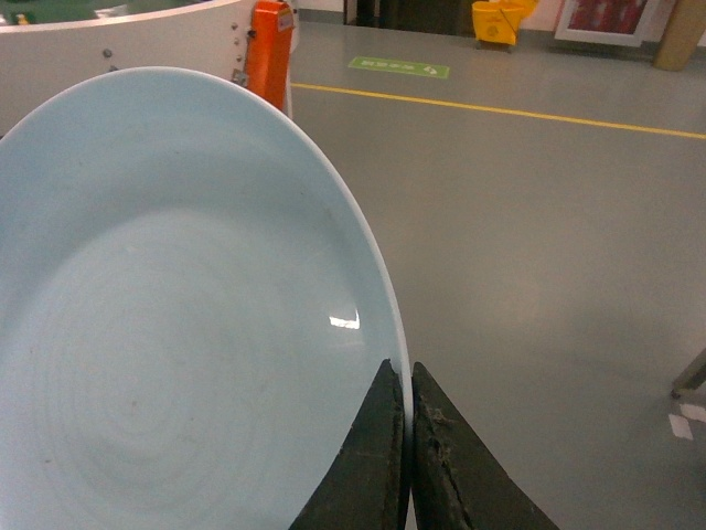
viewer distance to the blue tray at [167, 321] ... 13.5 centimeters.
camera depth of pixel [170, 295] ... 13.6 centimeters.
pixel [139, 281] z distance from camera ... 14.0 centimeters.
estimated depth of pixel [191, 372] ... 12.9 centimeters.
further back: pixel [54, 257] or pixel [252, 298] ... Pixel [54, 257].
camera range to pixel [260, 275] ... 12.6 centimeters.
